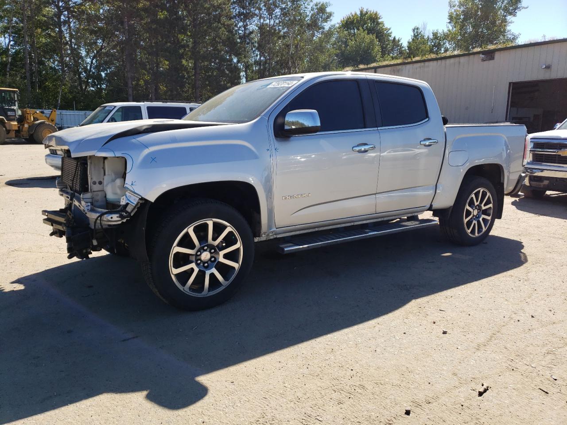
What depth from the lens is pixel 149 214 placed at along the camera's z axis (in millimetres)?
4176

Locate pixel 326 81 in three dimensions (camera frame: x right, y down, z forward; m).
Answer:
(0.45, -1.38, 4.95)

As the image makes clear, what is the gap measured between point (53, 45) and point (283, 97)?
163 feet

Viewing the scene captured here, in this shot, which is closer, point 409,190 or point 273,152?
point 273,152

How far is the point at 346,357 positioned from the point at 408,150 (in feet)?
9.25

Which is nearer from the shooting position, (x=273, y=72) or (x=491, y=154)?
(x=491, y=154)

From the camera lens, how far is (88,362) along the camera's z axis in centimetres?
329

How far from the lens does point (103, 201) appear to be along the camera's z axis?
4074 millimetres

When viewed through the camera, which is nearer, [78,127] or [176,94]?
[78,127]

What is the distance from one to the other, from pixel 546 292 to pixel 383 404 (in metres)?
2.76

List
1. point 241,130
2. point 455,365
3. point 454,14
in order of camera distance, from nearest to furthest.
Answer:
point 455,365 → point 241,130 → point 454,14

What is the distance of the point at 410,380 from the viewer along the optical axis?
3094 mm

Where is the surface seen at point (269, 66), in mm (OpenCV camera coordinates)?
(-1413, -15313, 48938)

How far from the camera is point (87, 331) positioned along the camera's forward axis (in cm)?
379

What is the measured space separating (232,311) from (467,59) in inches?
861

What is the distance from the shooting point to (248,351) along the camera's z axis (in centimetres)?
348

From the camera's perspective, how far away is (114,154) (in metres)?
3.76

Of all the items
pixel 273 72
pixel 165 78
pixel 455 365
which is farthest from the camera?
pixel 273 72

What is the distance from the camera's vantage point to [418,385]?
304 centimetres

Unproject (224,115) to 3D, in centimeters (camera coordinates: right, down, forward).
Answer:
(-62, -102, 492)

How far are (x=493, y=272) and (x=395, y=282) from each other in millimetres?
1227

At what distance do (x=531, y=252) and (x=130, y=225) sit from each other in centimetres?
505

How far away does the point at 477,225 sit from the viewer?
6297 millimetres
